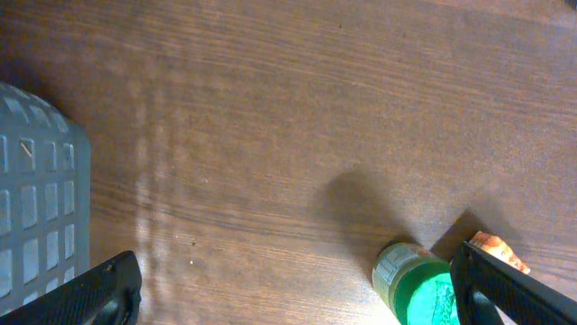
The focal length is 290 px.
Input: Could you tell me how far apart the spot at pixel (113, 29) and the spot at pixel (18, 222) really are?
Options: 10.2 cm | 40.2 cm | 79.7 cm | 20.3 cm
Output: 20.3 cm
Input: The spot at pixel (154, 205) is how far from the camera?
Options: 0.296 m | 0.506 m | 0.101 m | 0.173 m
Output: 0.296 m
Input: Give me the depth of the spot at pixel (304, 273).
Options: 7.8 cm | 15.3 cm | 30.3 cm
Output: 30.3 cm
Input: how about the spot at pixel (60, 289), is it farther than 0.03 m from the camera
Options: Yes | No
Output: Yes
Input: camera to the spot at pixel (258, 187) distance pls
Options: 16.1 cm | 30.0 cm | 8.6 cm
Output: 30.0 cm
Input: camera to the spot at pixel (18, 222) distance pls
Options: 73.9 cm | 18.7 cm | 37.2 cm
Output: 18.7 cm
